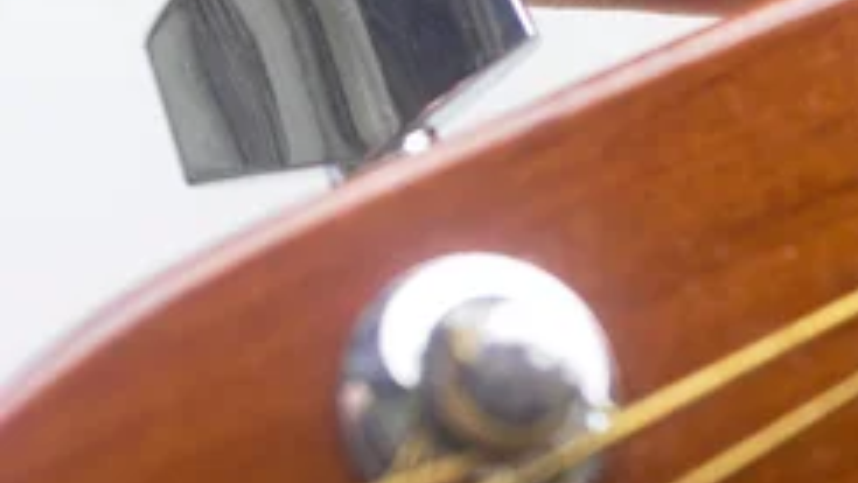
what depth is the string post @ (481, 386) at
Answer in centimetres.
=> 17.3 centimetres
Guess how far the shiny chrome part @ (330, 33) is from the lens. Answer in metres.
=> 0.201 metres
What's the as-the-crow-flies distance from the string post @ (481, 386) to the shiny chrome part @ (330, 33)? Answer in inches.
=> 1.3 inches
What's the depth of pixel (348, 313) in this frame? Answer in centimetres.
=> 18.1 centimetres
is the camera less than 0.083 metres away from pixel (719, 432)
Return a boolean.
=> false
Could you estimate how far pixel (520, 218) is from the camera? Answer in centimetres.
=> 18.7 centimetres
